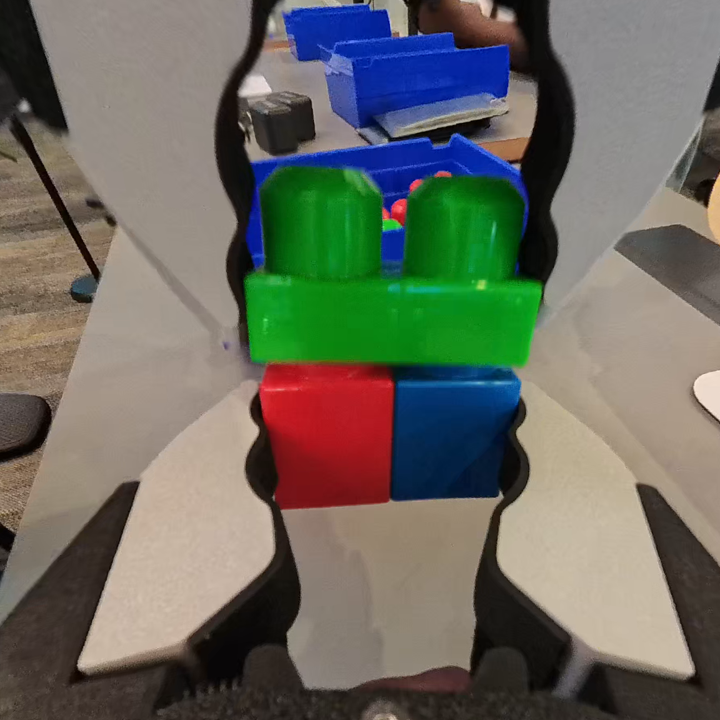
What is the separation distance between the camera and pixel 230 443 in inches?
3.93

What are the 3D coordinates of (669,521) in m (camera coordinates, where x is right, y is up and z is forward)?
(0.056, -0.029, 0.073)

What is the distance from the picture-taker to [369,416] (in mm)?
108

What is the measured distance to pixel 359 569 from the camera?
0.25m

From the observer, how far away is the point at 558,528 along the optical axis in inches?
2.88

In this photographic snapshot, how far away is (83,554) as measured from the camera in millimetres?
73

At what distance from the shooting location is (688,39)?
0.221ft

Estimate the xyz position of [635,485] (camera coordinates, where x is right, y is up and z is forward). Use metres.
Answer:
(0.055, -0.025, 0.082)

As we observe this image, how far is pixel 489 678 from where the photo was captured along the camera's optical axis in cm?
5.1

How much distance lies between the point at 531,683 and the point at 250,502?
0.186 feet

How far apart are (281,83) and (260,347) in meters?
1.33

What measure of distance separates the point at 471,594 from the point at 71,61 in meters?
0.26

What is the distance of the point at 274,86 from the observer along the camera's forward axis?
3.962 ft

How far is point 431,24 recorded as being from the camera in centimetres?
106.4

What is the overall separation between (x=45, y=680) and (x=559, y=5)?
0.11 metres

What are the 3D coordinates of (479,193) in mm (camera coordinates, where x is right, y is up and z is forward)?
(25, 32, 94)

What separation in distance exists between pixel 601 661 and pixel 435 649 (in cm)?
19.1

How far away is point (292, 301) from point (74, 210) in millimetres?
3194
